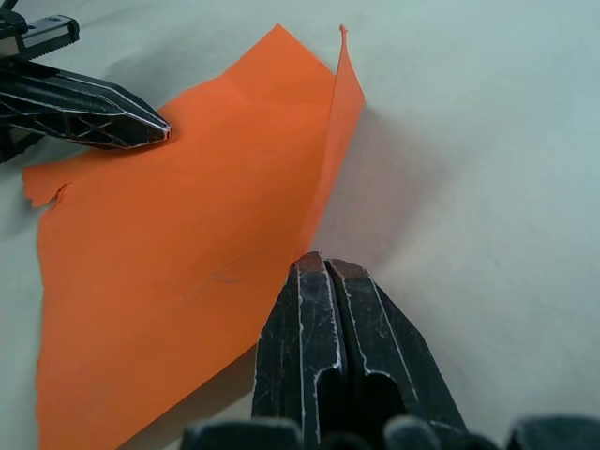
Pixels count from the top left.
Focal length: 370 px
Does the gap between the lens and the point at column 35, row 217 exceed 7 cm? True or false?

true

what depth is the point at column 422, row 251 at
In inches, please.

Somewhere near 4.3 in.

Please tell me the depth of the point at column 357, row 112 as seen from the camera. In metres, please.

That's 0.146 m.

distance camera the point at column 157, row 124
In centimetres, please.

16.3 cm from the camera.

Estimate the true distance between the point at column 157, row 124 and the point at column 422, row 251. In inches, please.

It's about 4.9 in.

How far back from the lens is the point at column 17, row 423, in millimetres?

The camera is 114 mm from the point at column 17, row 423.

